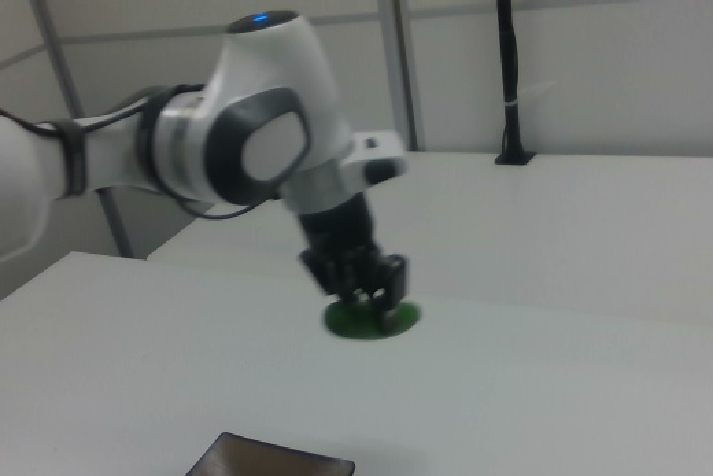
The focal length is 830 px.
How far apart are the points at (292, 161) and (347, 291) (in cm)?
23.6
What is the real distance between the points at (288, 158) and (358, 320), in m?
0.274
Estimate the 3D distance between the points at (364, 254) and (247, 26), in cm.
25.0
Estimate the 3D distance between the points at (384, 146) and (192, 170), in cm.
20.0
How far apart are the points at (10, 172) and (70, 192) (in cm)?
16.9
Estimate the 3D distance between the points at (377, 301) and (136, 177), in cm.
28.0
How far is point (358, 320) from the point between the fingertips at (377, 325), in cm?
2.3
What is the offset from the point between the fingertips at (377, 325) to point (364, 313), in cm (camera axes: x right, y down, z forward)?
-1.5, -1.4, 1.1
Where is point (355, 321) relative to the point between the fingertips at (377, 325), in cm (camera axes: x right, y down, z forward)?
-2.5, -0.5, 0.2
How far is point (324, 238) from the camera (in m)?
0.831
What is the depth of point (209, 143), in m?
0.683
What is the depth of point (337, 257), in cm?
88.0
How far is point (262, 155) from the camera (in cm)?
70.1
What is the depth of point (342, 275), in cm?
89.8
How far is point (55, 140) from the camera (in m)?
0.690
